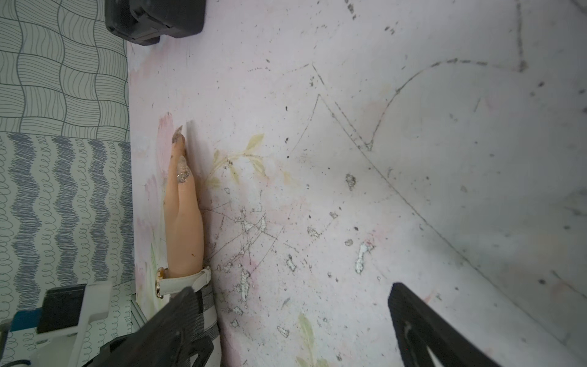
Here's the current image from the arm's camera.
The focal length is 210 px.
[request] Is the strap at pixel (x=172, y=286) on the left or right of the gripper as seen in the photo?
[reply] left
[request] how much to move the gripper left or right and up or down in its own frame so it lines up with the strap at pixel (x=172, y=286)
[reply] left 13.4 cm, then down 11.4 cm
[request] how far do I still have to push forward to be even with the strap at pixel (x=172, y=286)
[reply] about 9.2 cm
